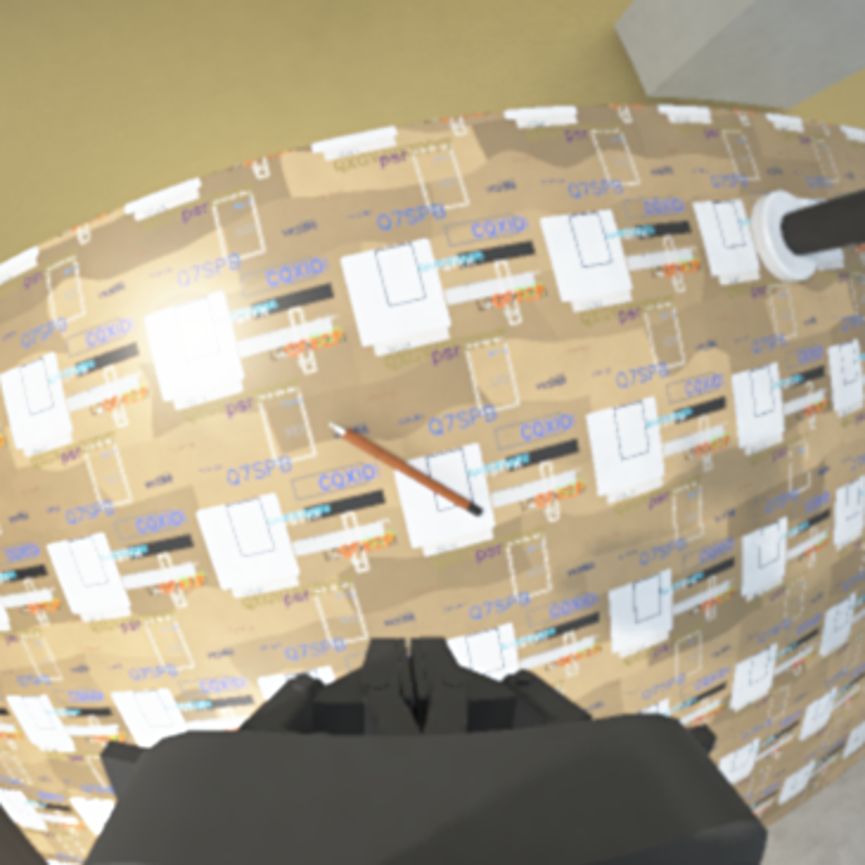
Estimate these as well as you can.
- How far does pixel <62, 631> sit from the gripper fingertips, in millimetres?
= 432
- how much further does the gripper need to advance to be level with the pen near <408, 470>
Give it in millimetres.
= 254
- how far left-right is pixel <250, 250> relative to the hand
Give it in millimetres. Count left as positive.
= +100
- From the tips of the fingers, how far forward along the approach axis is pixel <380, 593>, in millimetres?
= 261
